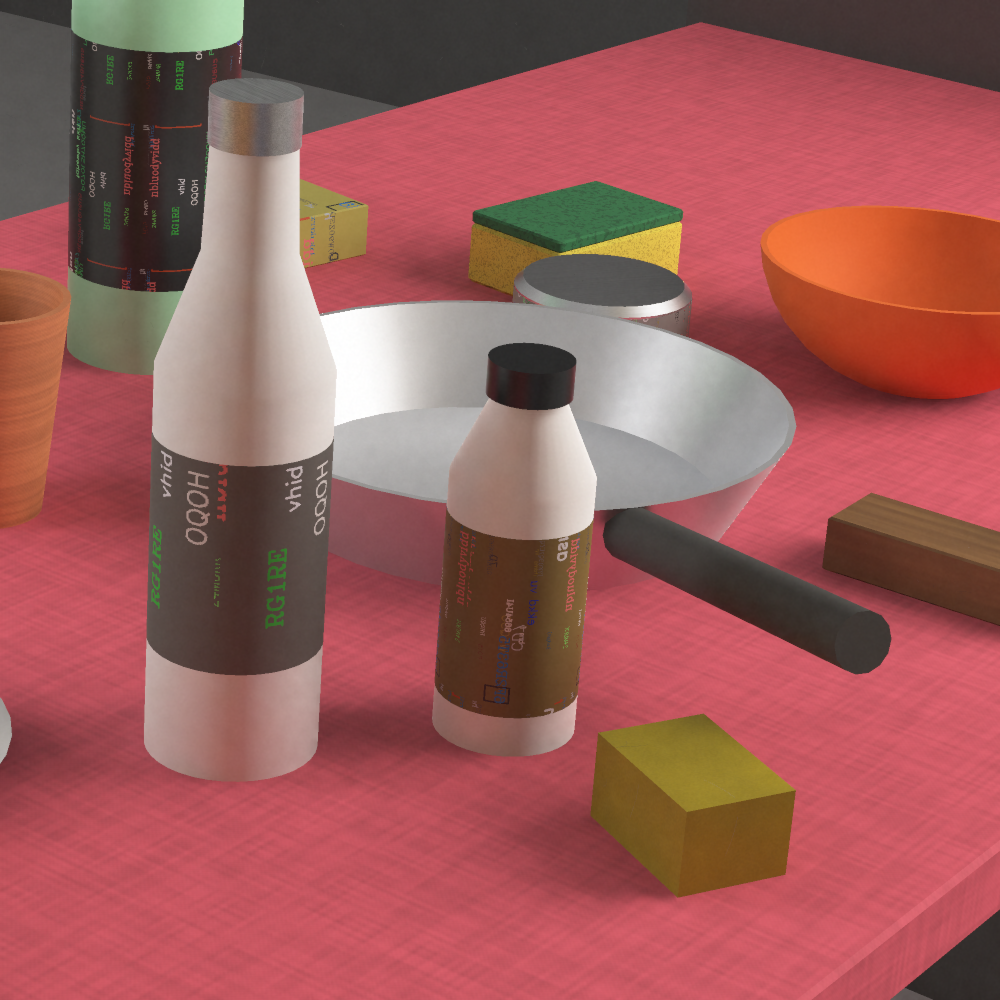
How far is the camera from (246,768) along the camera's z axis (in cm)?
100.0

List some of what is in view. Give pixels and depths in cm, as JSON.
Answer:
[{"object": "block", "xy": [692, 804], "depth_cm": 94.3}, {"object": "bottle", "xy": [241, 467], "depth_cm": 95.6}]

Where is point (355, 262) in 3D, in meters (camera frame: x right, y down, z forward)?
(-0.074, -0.121, 1.518)

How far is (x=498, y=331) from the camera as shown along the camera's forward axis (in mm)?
1334

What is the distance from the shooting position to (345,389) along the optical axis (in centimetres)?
130.5

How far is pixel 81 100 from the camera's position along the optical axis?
1.31 metres

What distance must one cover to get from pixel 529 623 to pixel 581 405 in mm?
325

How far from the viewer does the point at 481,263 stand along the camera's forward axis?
1493 mm

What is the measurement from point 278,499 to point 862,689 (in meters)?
0.26

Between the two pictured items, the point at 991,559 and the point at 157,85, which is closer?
the point at 991,559

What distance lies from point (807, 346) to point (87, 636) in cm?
43.8

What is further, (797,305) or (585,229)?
(585,229)

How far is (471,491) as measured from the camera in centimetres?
100.1

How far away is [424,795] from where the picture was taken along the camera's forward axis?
1001 mm

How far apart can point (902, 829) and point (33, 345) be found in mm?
387

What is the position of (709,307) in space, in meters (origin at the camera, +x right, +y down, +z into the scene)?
(0.105, -0.097, 1.492)

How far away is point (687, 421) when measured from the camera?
1.30 m

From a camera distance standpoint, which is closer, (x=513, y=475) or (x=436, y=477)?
(x=513, y=475)
